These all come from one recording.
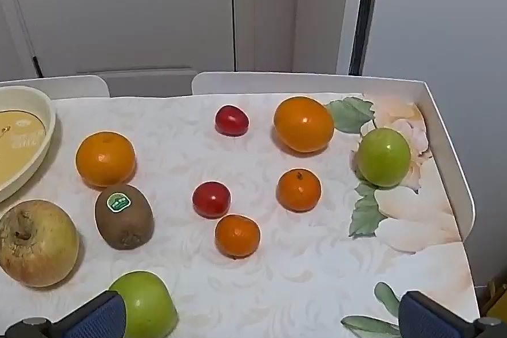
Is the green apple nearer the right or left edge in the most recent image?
Left.
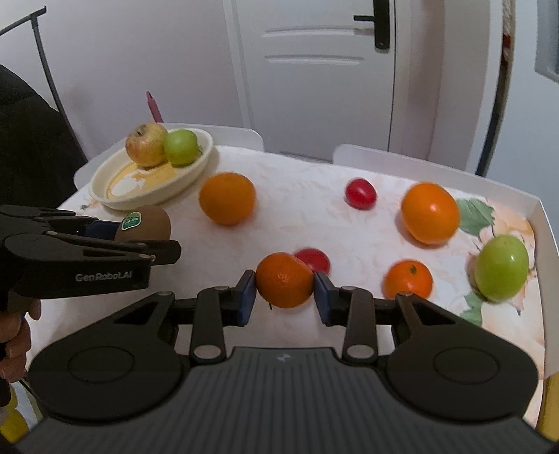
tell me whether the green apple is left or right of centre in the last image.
Left.
